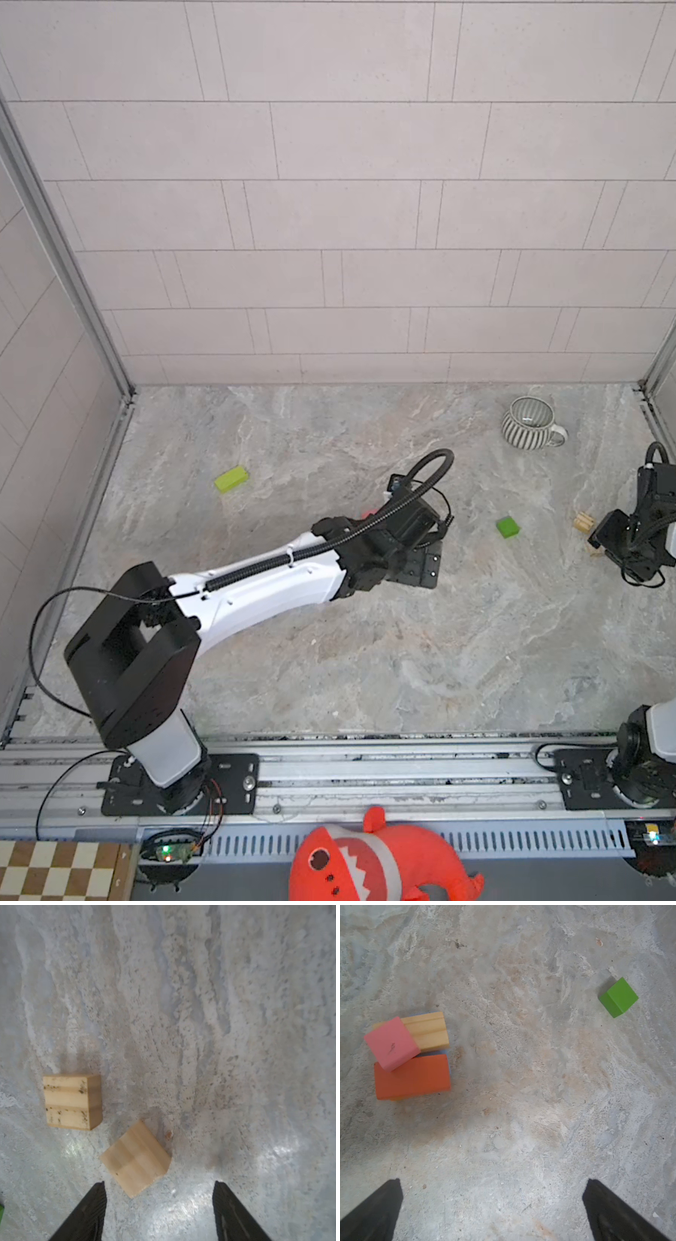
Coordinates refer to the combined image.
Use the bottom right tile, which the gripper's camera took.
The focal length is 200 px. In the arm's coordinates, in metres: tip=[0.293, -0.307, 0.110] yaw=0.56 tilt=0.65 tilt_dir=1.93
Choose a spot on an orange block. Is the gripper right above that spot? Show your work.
Orange block: pixel (417, 1078)
Where the gripper would land: (476, 1150)
Offset right in the picture ≈ -0.052 m
Offset up in the picture ≈ 0.061 m
Picture right, in the arm's axes = (cos(yaw), sin(yaw)) = (cos(0.56), sin(0.56)) = (0.847, 0.531)
Picture up, in the arm's axes = (-sin(yaw), cos(yaw)) = (-0.531, 0.847)
Move = offset right × picture right + offset up × picture up = -0.052 × (0.847, 0.531) + 0.061 × (-0.531, 0.847) = (-0.076, 0.024) m
Target = tip + move = (0.293, -0.307) + (-0.076, 0.024) = (0.217, -0.283) m
Distance to move = √((-0.076)² + 0.024²) = 0.080 m
Lined up (within 0.02 m)? 0.080 ≥ 0.02, so no
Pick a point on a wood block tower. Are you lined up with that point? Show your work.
Wood block tower: pixel (410, 1060)
Where the gripper would land: (476, 1150)
Offset right in the picture ≈ -0.059 m
Offset up in the picture ≈ 0.076 m
Picture right, in the arm's axes = (cos(yaw), sin(yaw)) = (cos(0.56), sin(0.56)) = (0.847, 0.531)
Picture up, in the arm's axes = (-sin(yaw), cos(yaw)) = (-0.531, 0.847)
Move = offset right × picture right + offset up × picture up = -0.059 × (0.847, 0.531) + 0.076 × (-0.531, 0.847) = (-0.090, 0.033) m
Target = tip + move = (0.293, -0.307) + (-0.090, 0.033) = (0.203, -0.274) m
Distance to move = √((-0.090)² + 0.033²) = 0.096 m
Lined up (within 0.02 m)? 0.096 ≥ 0.02, so no
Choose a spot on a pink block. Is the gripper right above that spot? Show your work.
Pink block: pixel (390, 1044)
Where the gripper would land: (476, 1150)
Offset right in the picture ≈ -0.070 m
Offset up in the picture ≈ 0.084 m
Picture right, in the arm's axes = (cos(yaw), sin(yaw)) = (cos(0.56), sin(0.56)) = (0.847, 0.531)
Picture up, in the arm's axes = (-sin(yaw), cos(yaw)) = (-0.531, 0.847)
Move = offset right × picture right + offset up × picture up = -0.070 × (0.847, 0.531) + 0.084 × (-0.531, 0.847) = (-0.104, 0.034) m
Target = tip + move = (0.293, -0.307) + (-0.104, 0.034) = (0.189, -0.273) m
Distance to move = √((-0.104)² + 0.034²) = 0.109 m
Lined up (within 0.02 m)? 0.109 ≥ 0.02, so no
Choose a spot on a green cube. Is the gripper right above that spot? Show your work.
Green cube: pixel (618, 996)
Where the gripper would land: (476, 1150)
Offset right in the picture ≈ 0.160 m
Offset up in the picture ≈ 0.156 m
Picture right, in the arm's axes = (cos(yaw), sin(yaw)) = (cos(0.56), sin(0.56)) = (0.847, 0.531)
Picture up, in the arm's axes = (-sin(yaw), cos(yaw)) = (-0.531, 0.847)
Move = offset right × picture right + offset up × picture up = 0.160 × (0.847, 0.531) + 0.156 × (-0.531, 0.847) = (0.053, 0.217) m
Target = tip + move = (0.293, -0.307) + (0.053, 0.217) = (0.346, -0.090) m
Distance to move = √(0.053² + 0.217²) = 0.223 m
Lined up (within 0.02 m)? 0.223 ≥ 0.02, so no
